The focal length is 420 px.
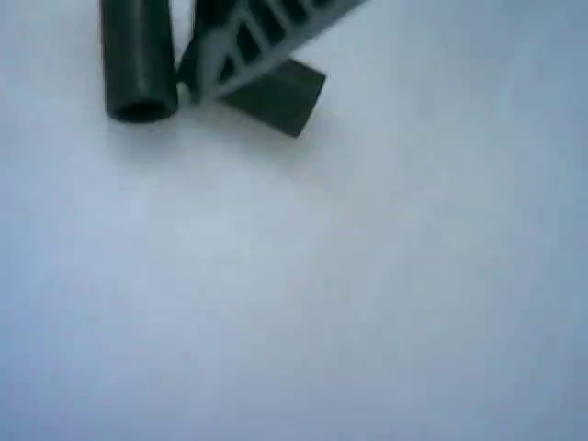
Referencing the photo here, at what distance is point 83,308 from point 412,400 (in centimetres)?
22.1

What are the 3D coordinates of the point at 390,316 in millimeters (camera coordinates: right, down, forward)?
(66, 67, 271)

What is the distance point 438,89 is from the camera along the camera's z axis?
0.255m

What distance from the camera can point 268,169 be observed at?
0.840 ft

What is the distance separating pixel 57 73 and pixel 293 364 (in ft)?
0.745

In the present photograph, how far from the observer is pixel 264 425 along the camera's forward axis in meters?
0.275

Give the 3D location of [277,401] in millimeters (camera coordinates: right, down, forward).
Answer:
(-8, 123, 273)

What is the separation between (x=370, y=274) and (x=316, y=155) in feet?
0.273

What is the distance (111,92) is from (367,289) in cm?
18.5

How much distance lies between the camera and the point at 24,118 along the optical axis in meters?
0.245

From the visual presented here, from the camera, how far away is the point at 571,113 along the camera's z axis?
26.0 cm

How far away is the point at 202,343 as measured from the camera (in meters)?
0.267

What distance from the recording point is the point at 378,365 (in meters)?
0.274

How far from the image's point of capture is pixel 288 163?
256 mm
